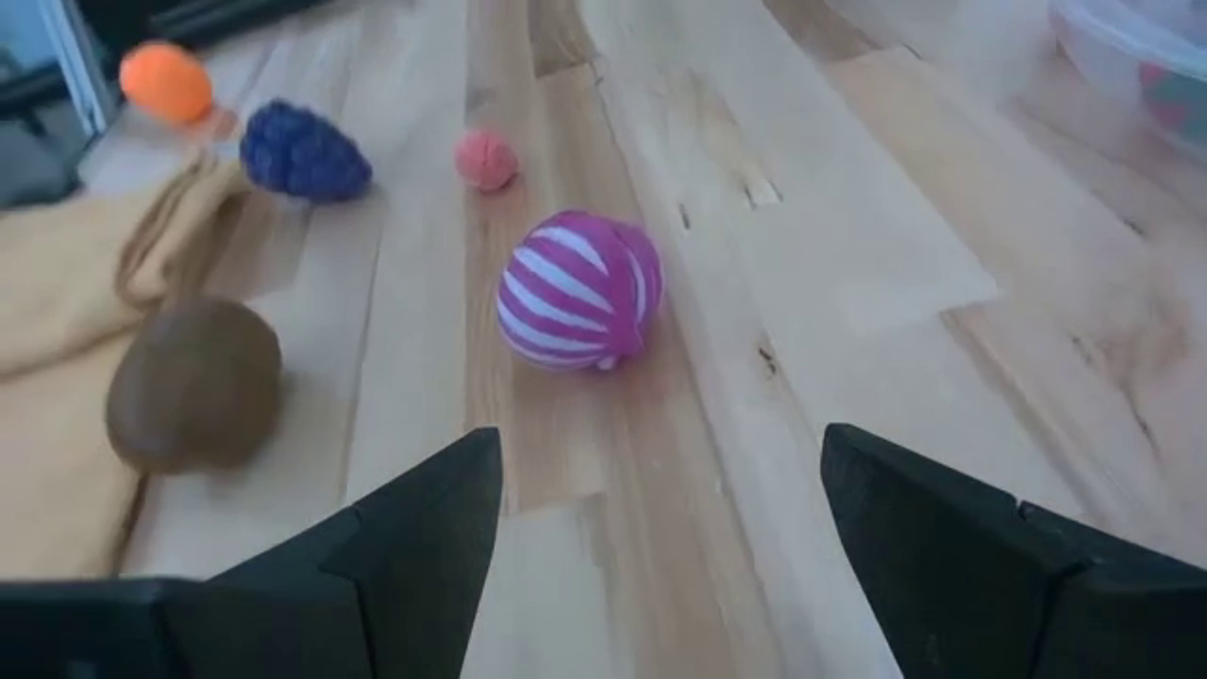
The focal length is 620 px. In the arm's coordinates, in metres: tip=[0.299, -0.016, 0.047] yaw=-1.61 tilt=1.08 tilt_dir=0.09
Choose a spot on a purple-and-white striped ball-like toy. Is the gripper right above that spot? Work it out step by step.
Purple-and-white striped ball-like toy: pixel (578, 289)
Where the gripper would land: (707, 574)
Error right in the image ≈ -0.025 m
Error up in the image ≈ 0.069 m
Image right, in the arm's axes = (cos(yaw), sin(yaw)) = (cos(-1.61), sin(-1.61)) = (-0.039, -0.999)
Image up, in the arm's axes = (-sin(yaw), cos(yaw)) = (0.999, -0.039)
Move = error right * image right + error up * image up = -0.025 * (-0.039, -0.999) + 0.069 * (0.999, -0.039) = (0.070, 0.022) m
New position = tip + move = (0.299, -0.016) + (0.070, 0.022) = (0.369, 0.006) m
Length of the move = sqrt(0.070^2 + 0.022^2) = 0.073 m
Lined up (within 0.02 m)? 0.073 >= 0.02, so no
